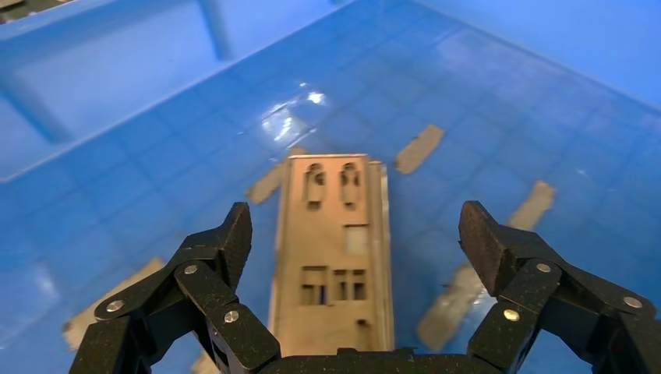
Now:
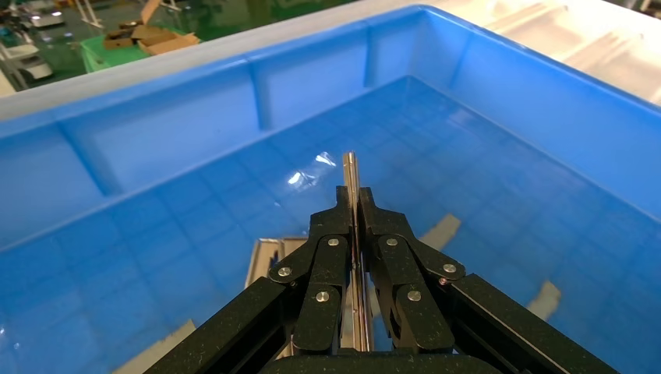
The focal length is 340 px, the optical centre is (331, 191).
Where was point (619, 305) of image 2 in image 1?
[617, 196]
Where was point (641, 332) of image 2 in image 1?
[640, 220]
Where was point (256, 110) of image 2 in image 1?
[209, 36]
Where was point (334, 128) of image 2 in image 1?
[302, 53]
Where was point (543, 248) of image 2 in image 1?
[534, 149]
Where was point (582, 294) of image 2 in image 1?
[578, 190]
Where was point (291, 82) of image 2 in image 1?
[244, 1]
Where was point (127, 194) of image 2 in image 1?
[75, 141]
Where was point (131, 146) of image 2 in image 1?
[68, 82]
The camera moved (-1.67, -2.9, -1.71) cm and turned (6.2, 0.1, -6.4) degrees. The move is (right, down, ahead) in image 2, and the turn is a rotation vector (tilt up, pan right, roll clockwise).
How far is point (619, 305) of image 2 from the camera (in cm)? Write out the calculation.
In image 1: (617, 196)
Lens distortion: small
Without the rotation = (617, 196) rotated by (-6.2, -0.1, 6.4) degrees = (615, 265)
Shift in y = 265 − 305 = -40 px
Pixels from centre = 265 − 191 = 74 px
Depth = (focal length × move down − pixels from centre × move ahead) / shift = (340 × (-2.9) − 74 × (-1.71)) / (-40) = (-986 − (-126.54)) / (-40) = -859.46 / (-40) = 21.5 cm
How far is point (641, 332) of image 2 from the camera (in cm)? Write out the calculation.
In image 1: (640, 220)
Lens distortion: small
Without the rotation = (640, 220) rotated by (-6.2, -0.1, 6.4) degrees = (638, 293)
Shift in y = 293 − 332 = -39 px
Pixels from centre = 293 − 191 = 102 px
Depth = (focal length × move down − pixels from centre × move ahead) / shift = (340 × (-2.9) − 102 × (-1.71)) / (-39) = (-986 − (-174.42)) / (-39) = -811.58 / (-39) = 20.8 cm
